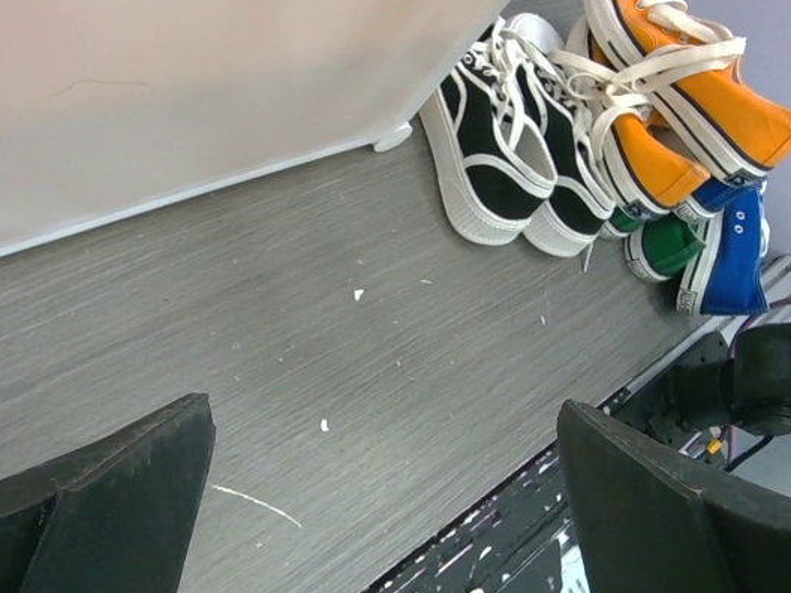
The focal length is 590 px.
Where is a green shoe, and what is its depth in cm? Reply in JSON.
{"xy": [659, 249], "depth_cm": 58.4}
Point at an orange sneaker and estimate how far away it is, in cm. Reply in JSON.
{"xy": [677, 57], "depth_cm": 47.8}
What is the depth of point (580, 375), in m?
0.549
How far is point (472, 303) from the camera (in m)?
0.510
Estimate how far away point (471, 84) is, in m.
0.487
